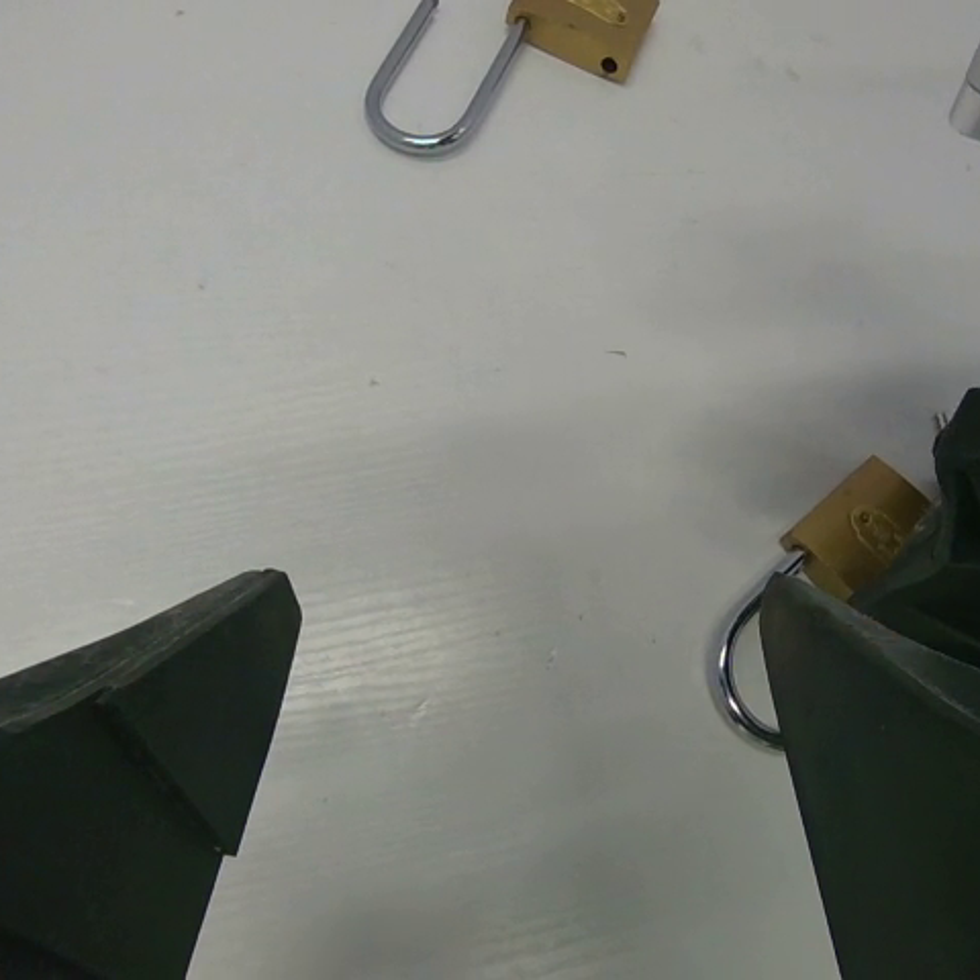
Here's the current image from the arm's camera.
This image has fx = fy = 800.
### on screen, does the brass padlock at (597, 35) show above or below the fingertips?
Above.

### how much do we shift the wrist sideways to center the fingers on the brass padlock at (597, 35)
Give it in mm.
21 millimetres right.

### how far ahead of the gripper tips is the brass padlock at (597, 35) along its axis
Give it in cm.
28.1 centimetres.

